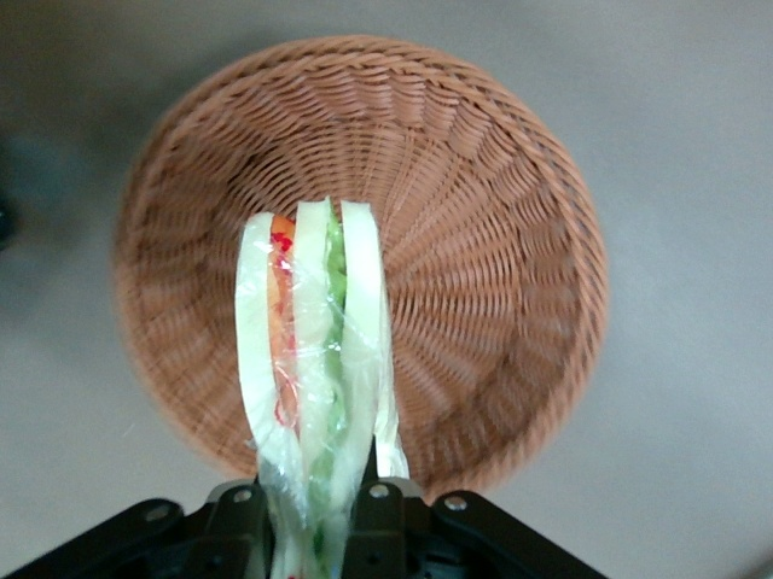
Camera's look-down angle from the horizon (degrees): 74 deg
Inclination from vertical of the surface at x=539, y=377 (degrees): 27 deg
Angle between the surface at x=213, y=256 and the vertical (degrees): 85 deg
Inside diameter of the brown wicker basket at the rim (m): 0.264 m
